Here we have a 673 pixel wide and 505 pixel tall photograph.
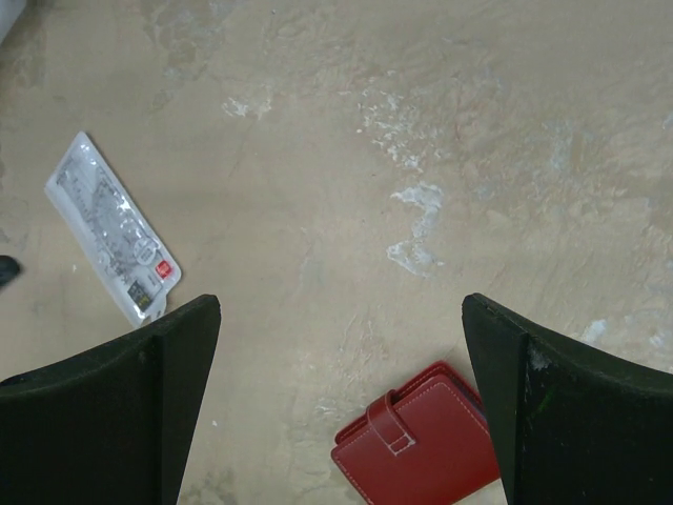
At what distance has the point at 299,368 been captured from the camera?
312 mm

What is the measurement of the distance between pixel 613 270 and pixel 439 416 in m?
0.128

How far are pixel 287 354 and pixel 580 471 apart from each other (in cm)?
25.6

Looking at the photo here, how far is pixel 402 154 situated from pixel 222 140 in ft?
0.473

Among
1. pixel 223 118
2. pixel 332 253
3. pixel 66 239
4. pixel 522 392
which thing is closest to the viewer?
pixel 522 392

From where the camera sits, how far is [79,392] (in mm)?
71

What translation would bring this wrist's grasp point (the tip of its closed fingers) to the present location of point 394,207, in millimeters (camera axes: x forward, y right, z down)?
(120, 35, -49)

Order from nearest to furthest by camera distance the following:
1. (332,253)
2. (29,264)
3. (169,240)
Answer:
(332,253) → (169,240) → (29,264)

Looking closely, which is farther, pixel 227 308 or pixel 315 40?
pixel 227 308

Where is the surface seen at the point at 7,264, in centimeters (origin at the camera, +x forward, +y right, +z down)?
(23.4, -19.3, 0.4)

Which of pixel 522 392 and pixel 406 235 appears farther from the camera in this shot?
pixel 406 235

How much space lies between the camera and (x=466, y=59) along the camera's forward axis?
0.243 m

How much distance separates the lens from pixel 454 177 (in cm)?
25.3

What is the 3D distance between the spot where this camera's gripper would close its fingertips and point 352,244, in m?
0.137

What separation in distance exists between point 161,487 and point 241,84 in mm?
279

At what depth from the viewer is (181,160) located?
13.27 inches

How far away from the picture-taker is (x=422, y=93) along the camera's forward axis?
255 mm

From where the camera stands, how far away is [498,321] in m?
0.116

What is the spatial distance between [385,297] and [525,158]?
12.1cm

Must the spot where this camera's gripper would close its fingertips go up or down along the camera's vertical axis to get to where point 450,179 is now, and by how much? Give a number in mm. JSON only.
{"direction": "up", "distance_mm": 64}

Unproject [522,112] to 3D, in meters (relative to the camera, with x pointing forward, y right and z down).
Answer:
(0.234, 0.102, -0.083)

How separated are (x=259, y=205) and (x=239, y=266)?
0.051 metres

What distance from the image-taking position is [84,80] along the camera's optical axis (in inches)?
14.70

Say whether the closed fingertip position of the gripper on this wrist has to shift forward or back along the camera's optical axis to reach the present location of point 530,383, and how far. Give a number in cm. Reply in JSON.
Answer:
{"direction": "back", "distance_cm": 5.3}

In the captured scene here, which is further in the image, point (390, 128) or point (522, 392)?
point (390, 128)

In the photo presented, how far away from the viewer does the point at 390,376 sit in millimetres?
283

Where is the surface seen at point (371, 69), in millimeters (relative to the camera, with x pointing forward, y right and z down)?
(266, 18, -122)
